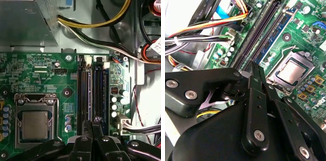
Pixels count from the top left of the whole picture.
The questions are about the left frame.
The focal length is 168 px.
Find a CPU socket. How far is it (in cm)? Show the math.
Location: (36, 120)
Endpoints: (15, 121), (56, 121)
Size in the image = 56 - 15 = 41 px
True size ≈ 4.8 cm
Depth = focal length * true size / size in the image = 168 * 4.8 / 41 = 19.7 cm
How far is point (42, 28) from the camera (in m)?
0.120
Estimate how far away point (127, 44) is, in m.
0.229
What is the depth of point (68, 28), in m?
0.204
